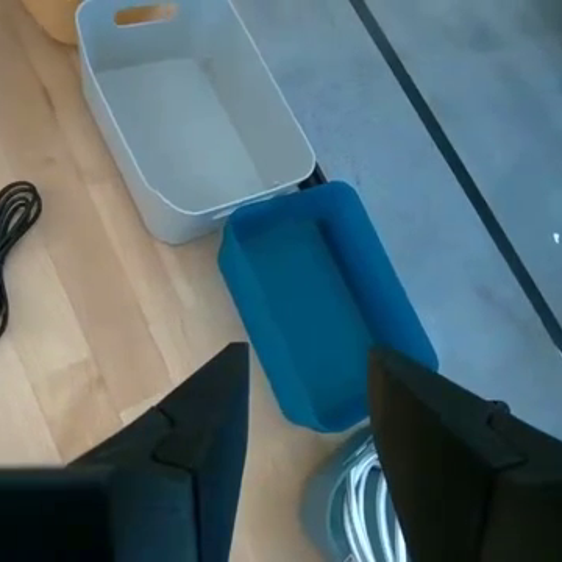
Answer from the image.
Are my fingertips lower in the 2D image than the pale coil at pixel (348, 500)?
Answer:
Nope.
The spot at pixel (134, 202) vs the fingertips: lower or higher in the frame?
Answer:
The spot at pixel (134, 202) is higher in the frame.
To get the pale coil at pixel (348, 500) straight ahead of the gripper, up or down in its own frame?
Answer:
Shift down.
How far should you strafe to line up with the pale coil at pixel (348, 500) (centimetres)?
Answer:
Probably 4.6 centimetres right.
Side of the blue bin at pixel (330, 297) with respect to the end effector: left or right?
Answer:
Going by the photo, right.
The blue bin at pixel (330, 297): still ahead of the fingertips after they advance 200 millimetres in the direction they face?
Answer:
Yep.
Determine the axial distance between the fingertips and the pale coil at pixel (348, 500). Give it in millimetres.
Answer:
167 millimetres.
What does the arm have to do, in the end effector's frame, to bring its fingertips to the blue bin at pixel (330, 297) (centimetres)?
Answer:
It's 5.0 centimetres right, 12.7 centimetres down and 34.0 centimetres forward in the gripper's frame.
